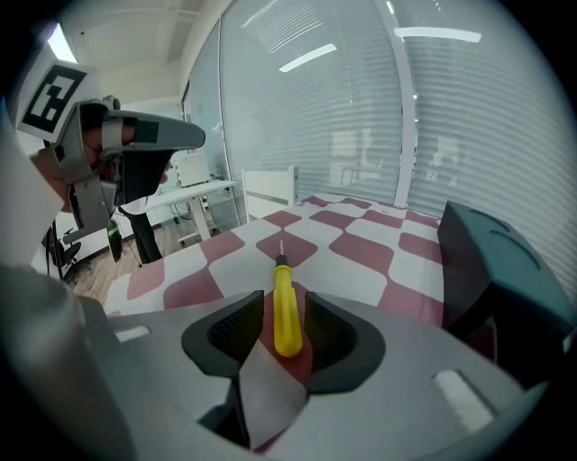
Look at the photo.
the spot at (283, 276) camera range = 12.9 centimetres
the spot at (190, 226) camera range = 168.8 centimetres
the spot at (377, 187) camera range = 35.2 centimetres
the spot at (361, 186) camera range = 38.4 centimetres
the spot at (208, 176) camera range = 98.9 centimetres
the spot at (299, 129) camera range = 44.1 centimetres
